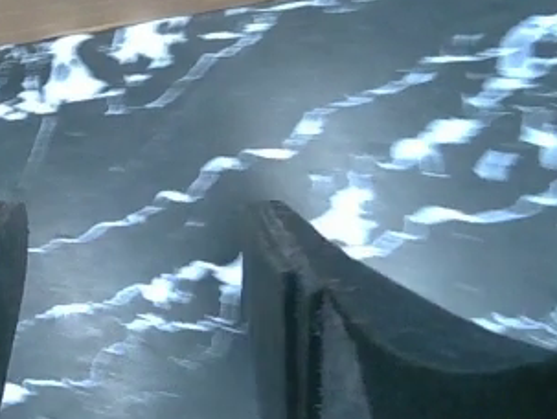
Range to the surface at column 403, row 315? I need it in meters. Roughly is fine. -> 0.09 m
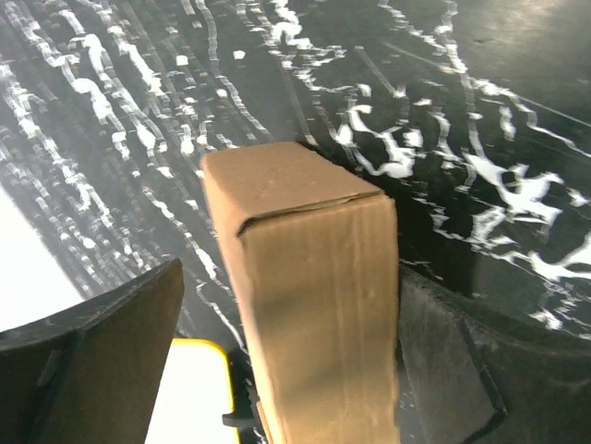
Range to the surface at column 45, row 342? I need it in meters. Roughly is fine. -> 0.07 m
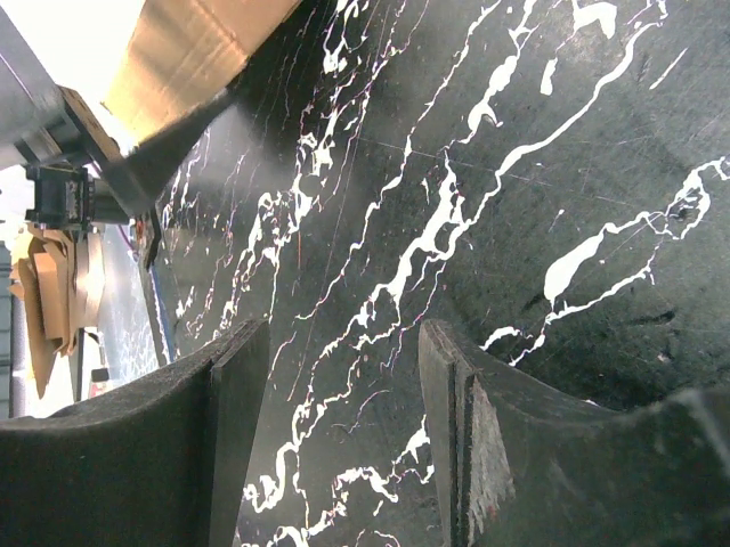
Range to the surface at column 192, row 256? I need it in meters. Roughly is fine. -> 0.45 m
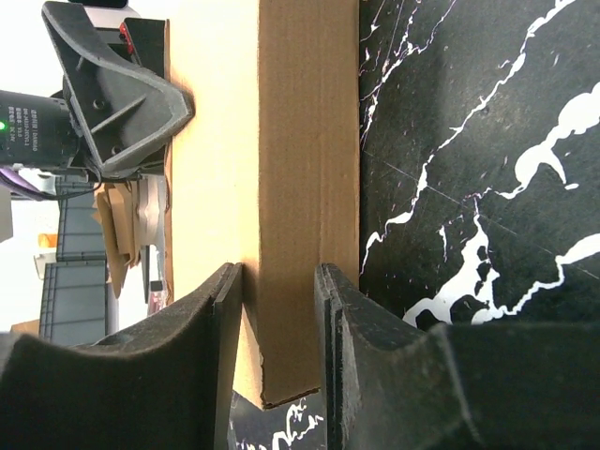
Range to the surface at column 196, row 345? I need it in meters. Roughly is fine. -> 0.08 m
